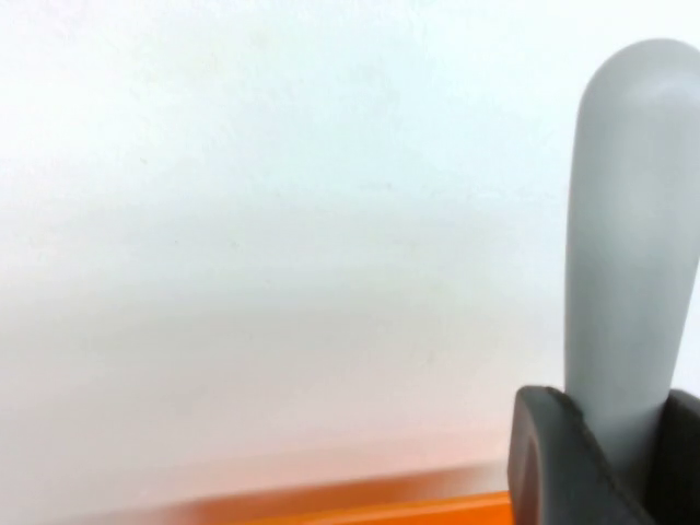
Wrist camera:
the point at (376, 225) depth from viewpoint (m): 0.23
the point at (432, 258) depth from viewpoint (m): 0.24
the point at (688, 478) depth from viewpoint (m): 0.10
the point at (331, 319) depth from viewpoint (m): 0.25
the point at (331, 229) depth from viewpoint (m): 0.23
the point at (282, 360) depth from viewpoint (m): 0.25
